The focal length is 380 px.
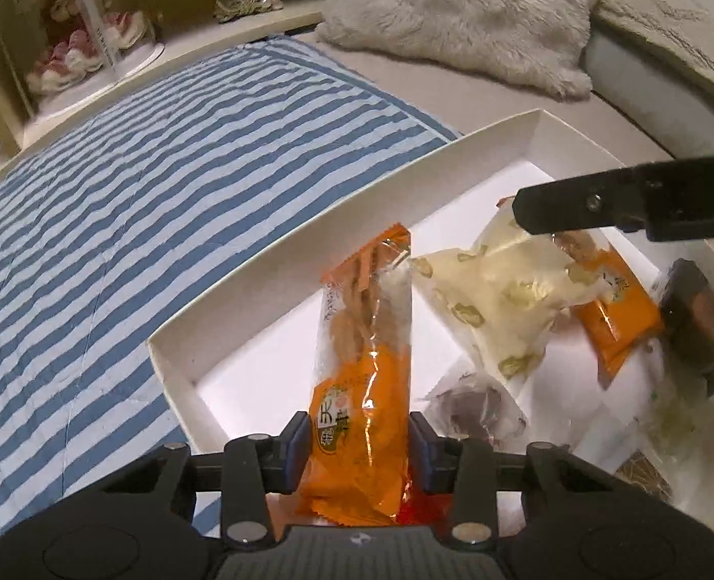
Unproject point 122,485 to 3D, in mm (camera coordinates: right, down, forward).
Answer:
(-56, 44, 69)

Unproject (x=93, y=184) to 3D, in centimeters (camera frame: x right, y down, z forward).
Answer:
(-21.6, -9.4, 25.3)

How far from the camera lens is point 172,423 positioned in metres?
0.171

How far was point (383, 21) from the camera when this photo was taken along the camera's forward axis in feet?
1.211

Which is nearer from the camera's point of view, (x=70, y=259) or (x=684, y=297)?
(x=684, y=297)

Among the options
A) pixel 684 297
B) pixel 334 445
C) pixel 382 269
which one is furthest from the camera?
pixel 684 297

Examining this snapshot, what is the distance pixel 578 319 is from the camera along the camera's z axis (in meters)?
0.204

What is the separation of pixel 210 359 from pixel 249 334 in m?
0.025

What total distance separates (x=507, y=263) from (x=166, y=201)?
225 millimetres

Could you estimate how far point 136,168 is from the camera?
0.262 metres

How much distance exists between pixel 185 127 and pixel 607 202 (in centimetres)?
31.8

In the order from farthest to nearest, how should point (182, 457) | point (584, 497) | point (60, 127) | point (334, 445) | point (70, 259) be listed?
point (60, 127) > point (70, 259) > point (334, 445) > point (182, 457) > point (584, 497)

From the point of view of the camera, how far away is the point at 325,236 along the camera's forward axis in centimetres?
19.1

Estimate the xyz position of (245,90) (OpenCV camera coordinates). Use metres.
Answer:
(-0.105, -0.194, 0.320)

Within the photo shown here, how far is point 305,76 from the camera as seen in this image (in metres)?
0.334

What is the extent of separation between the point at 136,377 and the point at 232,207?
0.406 ft

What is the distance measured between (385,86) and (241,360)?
0.324 metres

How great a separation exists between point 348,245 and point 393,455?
0.119m

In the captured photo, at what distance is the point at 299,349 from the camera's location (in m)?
0.195

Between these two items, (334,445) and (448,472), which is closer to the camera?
(448,472)

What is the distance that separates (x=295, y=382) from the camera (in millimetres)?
186

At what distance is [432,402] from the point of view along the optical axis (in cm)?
16.8

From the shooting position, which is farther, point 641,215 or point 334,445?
point 334,445
